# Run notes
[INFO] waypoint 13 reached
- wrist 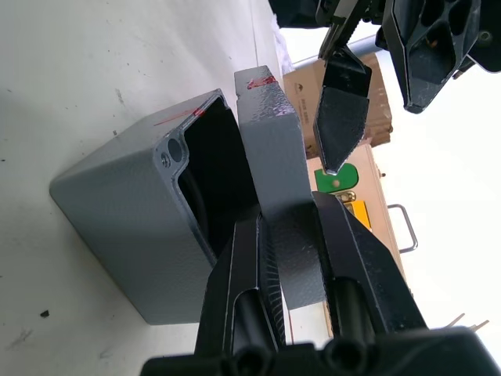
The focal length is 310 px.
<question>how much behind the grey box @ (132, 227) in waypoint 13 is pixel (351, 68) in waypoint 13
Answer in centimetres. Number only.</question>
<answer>8.1</answer>
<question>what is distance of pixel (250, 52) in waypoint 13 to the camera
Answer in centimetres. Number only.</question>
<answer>39.1</answer>
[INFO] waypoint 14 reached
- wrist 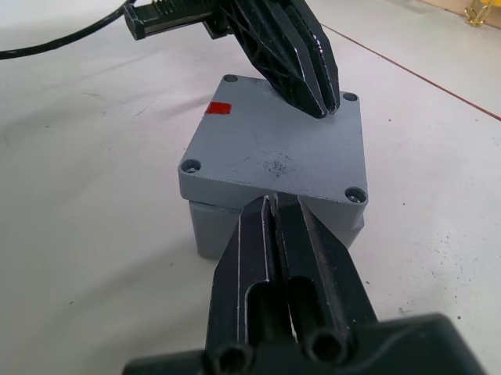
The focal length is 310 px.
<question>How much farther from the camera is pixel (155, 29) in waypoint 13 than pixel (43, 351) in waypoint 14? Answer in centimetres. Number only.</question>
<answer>4.6</answer>
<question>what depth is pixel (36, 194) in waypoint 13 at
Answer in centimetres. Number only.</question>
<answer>9.0</answer>
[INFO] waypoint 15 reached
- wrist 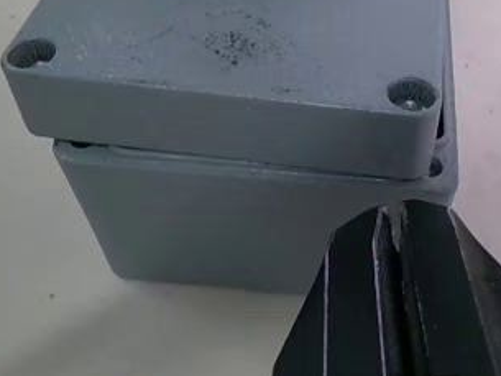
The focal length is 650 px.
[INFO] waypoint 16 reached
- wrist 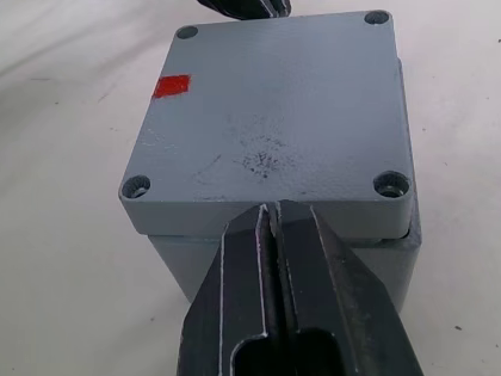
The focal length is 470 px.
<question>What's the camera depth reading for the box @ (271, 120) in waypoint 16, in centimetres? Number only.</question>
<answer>11.8</answer>
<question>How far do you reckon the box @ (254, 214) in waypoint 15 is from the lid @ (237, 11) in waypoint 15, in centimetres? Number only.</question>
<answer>3.5</answer>
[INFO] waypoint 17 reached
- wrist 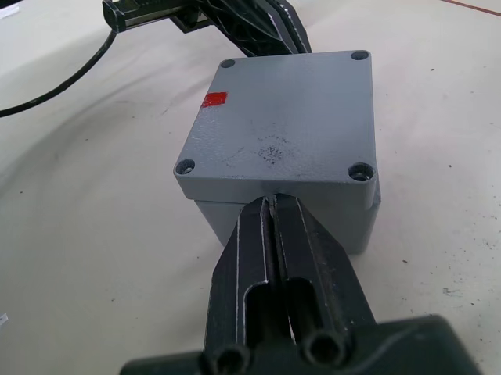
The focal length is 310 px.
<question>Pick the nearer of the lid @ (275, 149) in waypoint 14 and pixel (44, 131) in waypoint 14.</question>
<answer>lid @ (275, 149) in waypoint 14</answer>
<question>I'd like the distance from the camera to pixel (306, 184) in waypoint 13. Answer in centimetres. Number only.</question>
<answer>8.7</answer>
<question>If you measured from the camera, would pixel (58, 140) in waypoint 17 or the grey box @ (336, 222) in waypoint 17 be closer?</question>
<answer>grey box @ (336, 222) in waypoint 17</answer>
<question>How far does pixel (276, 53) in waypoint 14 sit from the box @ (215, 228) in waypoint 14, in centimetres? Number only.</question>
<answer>8.3</answer>
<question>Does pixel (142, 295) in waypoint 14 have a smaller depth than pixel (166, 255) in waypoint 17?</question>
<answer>yes</answer>
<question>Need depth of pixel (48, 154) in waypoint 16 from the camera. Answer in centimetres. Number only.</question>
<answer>21.3</answer>
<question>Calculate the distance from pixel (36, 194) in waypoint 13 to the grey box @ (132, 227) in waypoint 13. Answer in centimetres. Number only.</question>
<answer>2.9</answer>
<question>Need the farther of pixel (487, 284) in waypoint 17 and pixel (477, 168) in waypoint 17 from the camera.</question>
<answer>pixel (477, 168) in waypoint 17</answer>
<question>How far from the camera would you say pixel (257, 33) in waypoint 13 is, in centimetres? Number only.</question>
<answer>45.6</answer>
